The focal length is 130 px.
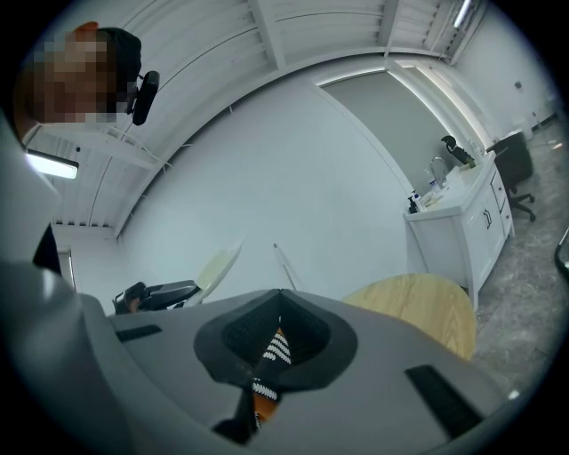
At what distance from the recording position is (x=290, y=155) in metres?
1.04

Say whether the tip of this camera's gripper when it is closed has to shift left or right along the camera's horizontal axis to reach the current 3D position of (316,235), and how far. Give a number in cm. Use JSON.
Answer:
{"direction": "right", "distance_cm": 24.7}

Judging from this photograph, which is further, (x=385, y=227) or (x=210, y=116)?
(x=210, y=116)

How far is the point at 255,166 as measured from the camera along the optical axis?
3.625 ft

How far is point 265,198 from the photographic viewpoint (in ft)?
3.51

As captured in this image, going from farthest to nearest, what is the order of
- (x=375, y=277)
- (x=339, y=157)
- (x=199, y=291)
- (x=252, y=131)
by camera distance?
(x=252, y=131), (x=339, y=157), (x=375, y=277), (x=199, y=291)

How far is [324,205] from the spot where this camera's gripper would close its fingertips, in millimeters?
944

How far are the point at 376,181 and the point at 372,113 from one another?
0.93m

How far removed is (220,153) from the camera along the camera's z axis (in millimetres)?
1201

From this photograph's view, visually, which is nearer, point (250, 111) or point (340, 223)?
point (340, 223)

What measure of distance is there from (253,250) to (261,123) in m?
1.21

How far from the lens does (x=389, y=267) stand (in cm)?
84.5

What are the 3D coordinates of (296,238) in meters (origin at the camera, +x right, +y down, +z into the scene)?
(0.097, 0.093, 1.004)

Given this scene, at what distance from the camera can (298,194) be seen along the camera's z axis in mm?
1016

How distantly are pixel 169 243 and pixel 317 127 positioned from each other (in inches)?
78.36

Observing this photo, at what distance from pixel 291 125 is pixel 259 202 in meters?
0.77

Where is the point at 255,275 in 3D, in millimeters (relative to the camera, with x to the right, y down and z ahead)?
(-231, 410, 1058)

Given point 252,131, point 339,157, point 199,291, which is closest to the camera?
point 199,291

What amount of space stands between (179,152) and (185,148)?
12.5 cm

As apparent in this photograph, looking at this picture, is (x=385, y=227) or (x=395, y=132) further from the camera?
(x=395, y=132)

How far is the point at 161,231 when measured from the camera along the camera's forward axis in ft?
4.43

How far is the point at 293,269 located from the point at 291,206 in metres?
0.48

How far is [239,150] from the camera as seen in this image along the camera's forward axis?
3.775 ft

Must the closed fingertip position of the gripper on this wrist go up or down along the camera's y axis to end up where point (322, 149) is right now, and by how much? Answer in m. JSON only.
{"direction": "up", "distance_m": 0.682}

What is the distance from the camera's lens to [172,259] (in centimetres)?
128.5

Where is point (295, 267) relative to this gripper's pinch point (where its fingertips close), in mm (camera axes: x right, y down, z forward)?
(98, 257, 888)

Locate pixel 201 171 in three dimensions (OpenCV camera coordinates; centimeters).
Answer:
(-87.4, -58.9, 124.0)
